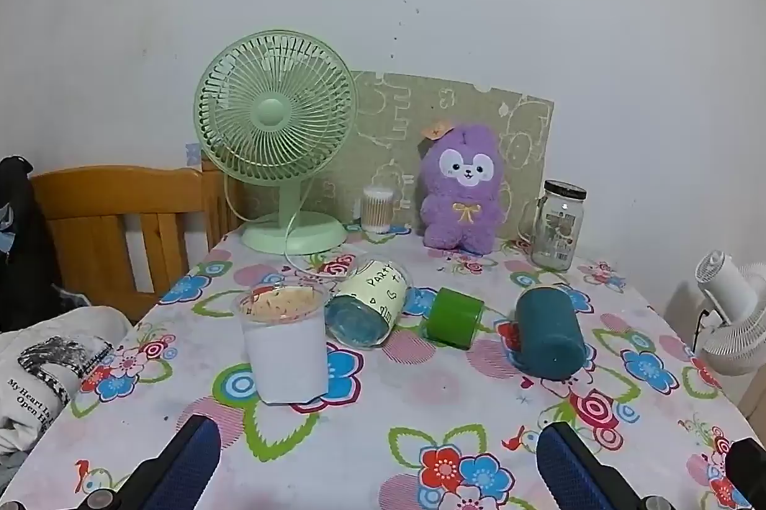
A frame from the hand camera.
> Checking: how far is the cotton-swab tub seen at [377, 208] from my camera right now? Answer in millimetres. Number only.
645
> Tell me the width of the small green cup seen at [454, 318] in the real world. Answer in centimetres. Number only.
5.0
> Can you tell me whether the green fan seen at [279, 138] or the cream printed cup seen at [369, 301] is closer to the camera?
cream printed cup
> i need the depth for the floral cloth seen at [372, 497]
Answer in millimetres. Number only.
226
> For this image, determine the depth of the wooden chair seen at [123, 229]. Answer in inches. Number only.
27.7
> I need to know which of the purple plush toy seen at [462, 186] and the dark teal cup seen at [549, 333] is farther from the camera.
purple plush toy
